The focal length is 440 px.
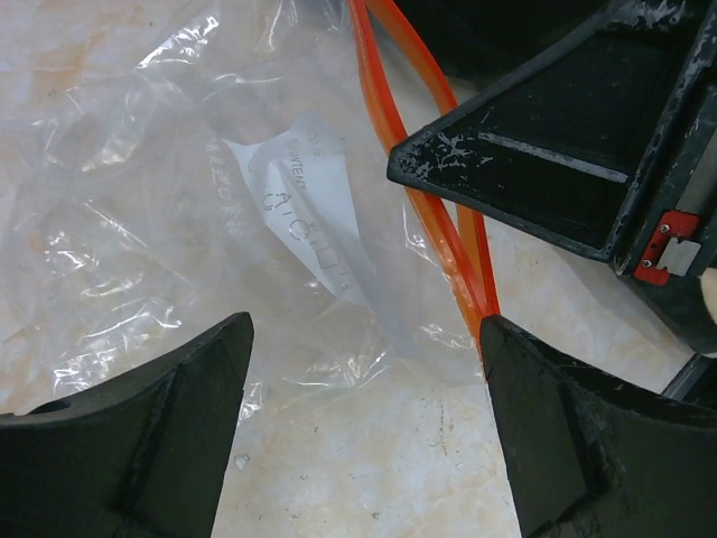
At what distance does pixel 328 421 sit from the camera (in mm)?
279

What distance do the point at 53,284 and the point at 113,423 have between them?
246mm

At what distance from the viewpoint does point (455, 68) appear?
31.6 centimetres

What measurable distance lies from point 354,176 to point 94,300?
191 mm

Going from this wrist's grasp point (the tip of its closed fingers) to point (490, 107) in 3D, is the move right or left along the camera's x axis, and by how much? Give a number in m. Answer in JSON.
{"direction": "right", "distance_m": 0.038}

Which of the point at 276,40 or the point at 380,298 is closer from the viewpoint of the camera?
the point at 380,298

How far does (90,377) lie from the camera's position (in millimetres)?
256

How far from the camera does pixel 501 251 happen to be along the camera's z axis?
0.337m

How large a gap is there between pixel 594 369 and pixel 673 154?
0.057 m

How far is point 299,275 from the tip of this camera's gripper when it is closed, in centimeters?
15.7

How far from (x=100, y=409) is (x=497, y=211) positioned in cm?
12.1

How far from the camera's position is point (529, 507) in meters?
0.106

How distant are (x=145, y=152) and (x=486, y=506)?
330 millimetres

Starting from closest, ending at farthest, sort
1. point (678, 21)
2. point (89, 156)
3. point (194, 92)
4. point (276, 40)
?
point (678, 21)
point (89, 156)
point (194, 92)
point (276, 40)

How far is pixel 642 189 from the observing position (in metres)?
0.116

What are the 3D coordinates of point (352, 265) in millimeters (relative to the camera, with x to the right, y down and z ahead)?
(-8, -3, 309)

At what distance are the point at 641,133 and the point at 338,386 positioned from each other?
0.222 meters

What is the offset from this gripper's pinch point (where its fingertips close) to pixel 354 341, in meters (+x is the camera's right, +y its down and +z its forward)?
(-0.008, 0.029, 0.146)

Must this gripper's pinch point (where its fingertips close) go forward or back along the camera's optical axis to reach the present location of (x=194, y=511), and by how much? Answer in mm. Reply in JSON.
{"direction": "back", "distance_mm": 48}

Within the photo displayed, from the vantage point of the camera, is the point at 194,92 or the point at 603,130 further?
the point at 194,92

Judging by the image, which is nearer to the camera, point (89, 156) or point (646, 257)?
point (646, 257)

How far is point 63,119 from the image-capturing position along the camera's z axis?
0.954 ft

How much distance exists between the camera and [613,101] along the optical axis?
0.120 meters

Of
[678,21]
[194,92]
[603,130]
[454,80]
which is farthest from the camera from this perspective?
[454,80]

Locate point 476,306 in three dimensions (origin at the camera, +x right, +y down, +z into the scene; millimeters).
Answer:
(42, 14, 162)

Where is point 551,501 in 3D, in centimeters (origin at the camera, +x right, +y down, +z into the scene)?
(4.0, 4.9, 9.2)

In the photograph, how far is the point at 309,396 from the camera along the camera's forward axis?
11.03 inches
